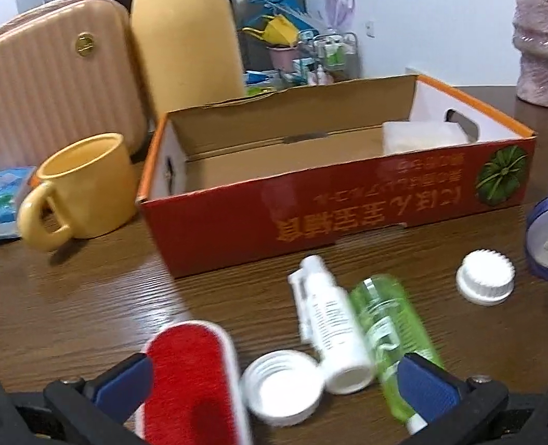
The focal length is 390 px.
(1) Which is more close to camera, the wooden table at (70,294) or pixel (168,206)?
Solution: The nearer one is pixel (168,206).
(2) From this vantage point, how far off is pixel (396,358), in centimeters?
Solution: 17.7 centimeters.
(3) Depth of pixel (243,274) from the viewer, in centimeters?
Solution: Its depth is about 28.8 centimeters.
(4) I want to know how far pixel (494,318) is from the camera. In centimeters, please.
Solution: Depth: 21.8 centimeters.
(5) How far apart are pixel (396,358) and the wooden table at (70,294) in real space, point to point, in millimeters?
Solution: It's about 263 millimeters.
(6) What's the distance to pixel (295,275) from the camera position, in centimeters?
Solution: It's 25.9 centimeters away.
